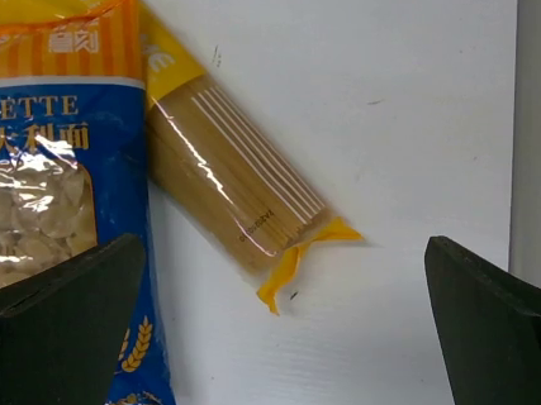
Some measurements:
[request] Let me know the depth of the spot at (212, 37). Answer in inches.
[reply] That's 14.1in.
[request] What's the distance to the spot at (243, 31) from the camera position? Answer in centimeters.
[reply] The spot at (243, 31) sits about 36.1cm away.
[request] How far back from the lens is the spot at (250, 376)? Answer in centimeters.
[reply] Roughly 33.4cm.
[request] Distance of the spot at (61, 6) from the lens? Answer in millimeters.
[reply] Approximately 326mm.
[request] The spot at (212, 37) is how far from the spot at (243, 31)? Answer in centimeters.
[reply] Close to 2.4cm.
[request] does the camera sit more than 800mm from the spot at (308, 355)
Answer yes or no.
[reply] no
